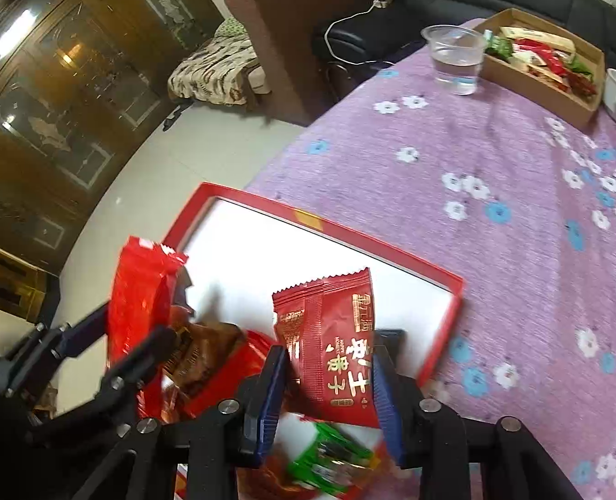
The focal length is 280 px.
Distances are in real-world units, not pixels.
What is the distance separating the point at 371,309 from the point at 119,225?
2.339 metres

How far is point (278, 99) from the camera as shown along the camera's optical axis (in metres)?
1.338

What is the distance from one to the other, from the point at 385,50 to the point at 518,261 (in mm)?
1116

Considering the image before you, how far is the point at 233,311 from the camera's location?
248mm

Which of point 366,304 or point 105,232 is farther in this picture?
point 105,232

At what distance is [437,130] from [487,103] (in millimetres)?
94

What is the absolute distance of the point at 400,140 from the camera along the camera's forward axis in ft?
0.893

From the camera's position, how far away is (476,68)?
0.242 meters

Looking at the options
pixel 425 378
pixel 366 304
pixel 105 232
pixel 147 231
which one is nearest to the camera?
pixel 366 304

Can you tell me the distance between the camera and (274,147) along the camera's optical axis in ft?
4.879

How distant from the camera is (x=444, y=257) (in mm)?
212

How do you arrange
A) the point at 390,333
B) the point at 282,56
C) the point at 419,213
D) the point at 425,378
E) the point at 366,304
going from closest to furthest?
the point at 366,304
the point at 425,378
the point at 390,333
the point at 419,213
the point at 282,56

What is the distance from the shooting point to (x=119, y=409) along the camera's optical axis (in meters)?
0.088

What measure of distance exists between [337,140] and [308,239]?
0.127 meters

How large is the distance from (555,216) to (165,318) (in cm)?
31.7

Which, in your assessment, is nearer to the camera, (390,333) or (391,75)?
(390,333)

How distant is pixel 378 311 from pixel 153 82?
10.230 ft

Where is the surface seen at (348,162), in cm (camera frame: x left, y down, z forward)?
(-4.0, -9.1, 28.0)

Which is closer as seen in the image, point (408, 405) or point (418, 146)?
point (408, 405)

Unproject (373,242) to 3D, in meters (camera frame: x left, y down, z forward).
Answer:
(-0.049, -0.006, 0.205)

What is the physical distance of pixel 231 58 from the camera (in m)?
1.505

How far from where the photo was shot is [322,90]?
1.259m

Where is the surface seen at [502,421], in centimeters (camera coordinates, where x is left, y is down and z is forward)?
(-5.9, 5.0, 5.8)
